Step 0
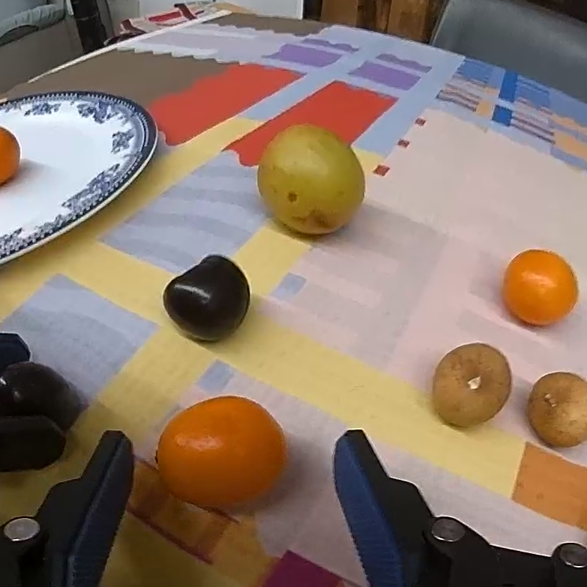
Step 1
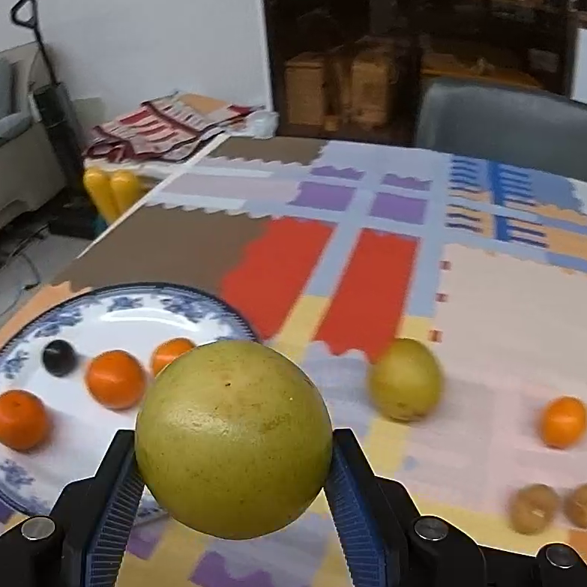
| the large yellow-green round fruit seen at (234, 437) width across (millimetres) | 45 |
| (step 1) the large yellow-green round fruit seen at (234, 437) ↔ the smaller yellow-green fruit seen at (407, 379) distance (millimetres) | 184 |
